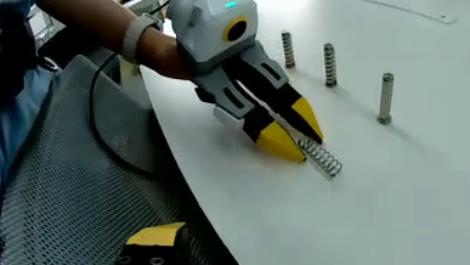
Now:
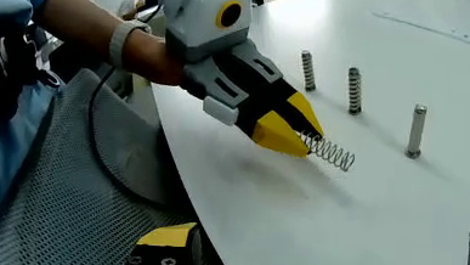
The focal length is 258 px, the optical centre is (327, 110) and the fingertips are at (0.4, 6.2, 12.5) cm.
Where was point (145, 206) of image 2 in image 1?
[138, 175]
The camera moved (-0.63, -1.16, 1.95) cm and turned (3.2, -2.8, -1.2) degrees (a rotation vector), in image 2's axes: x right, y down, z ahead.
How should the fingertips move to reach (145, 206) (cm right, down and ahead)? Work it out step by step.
Match in image 1: (138, 175)
Lens distortion: too large to triangulate
Depth: about 19.8 cm
Right of the camera: about -18.3 cm
Down from the camera: about 9.6 cm
Offset = (right, down, depth) - fingertips = (-18.3, 9.6, 19.8) - (0.4, 6.2, 12.5) = (-18.7, 3.4, 7.3) cm
Between the fingers? no
